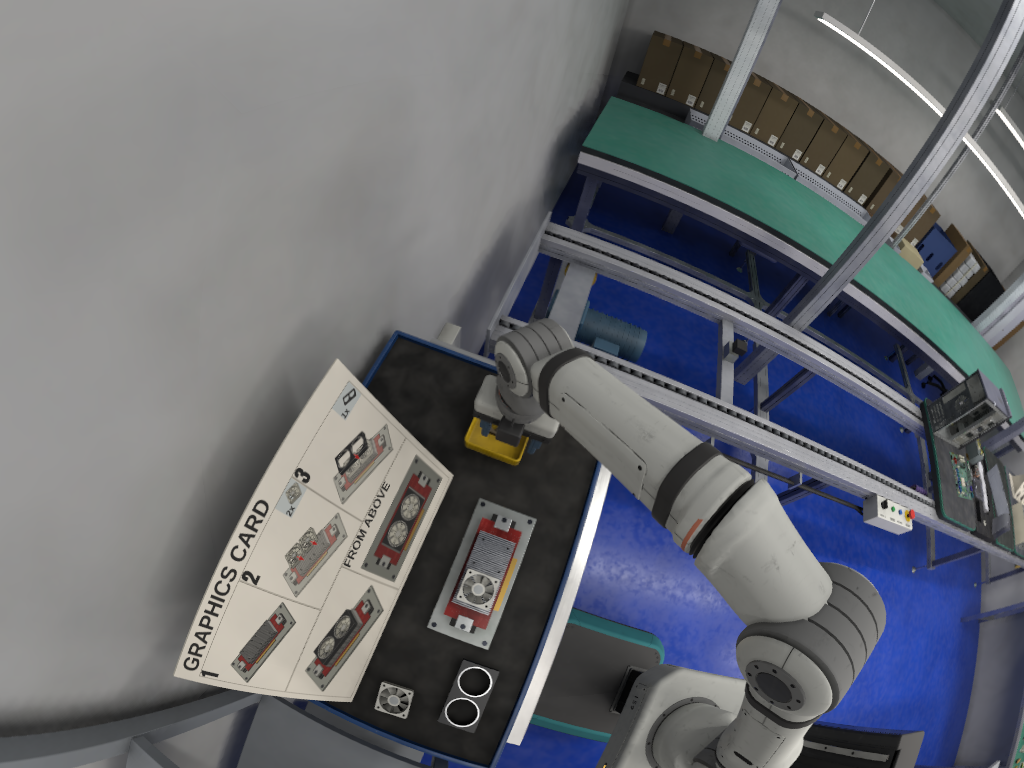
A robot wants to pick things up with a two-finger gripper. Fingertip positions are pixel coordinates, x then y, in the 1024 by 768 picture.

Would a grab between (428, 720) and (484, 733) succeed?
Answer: No

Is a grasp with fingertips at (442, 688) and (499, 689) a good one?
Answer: Yes

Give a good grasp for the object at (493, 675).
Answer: [[443, 686], [494, 703]]

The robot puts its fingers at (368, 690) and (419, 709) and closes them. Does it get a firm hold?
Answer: Yes

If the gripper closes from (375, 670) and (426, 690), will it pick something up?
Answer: No

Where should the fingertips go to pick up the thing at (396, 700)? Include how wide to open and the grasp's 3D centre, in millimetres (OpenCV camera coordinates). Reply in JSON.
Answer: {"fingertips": [[370, 692], [418, 707]], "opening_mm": 75, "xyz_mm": [-179, 479, 456]}

